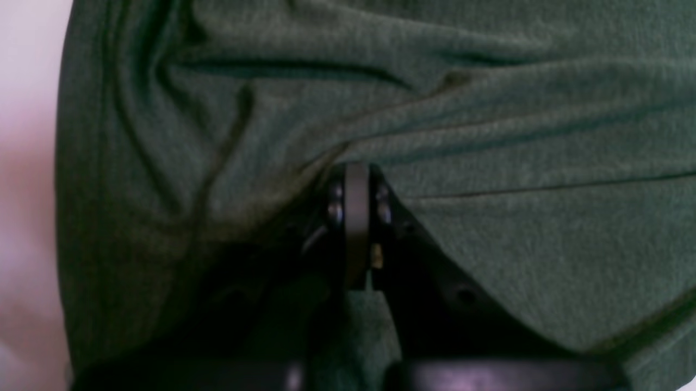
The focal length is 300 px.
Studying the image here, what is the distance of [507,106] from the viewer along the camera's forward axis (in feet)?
0.41

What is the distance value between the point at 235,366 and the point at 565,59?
16.0 cm

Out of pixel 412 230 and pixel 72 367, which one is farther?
pixel 72 367

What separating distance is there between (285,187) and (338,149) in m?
0.03

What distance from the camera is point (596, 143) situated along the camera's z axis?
13.0 cm

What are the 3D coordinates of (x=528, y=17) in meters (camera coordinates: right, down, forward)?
(0.075, -0.077, 0.125)

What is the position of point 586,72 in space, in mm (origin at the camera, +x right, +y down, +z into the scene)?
(98, -53, 123)

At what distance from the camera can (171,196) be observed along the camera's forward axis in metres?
0.12

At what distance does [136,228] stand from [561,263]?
0.596ft

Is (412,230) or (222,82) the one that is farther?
(222,82)

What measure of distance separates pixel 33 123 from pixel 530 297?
0.22 m

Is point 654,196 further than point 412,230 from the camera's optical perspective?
Yes

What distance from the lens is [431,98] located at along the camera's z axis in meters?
0.12

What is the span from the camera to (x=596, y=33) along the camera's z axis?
0.13 metres

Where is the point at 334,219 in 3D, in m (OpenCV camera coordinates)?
(-0.006, 0.007, 0.094)

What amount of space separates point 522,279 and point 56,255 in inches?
7.67

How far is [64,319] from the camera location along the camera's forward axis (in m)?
0.12

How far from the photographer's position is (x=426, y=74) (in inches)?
4.87

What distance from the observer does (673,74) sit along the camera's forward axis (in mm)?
124

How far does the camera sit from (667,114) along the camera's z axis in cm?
13.1

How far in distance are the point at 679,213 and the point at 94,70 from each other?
0.837 ft
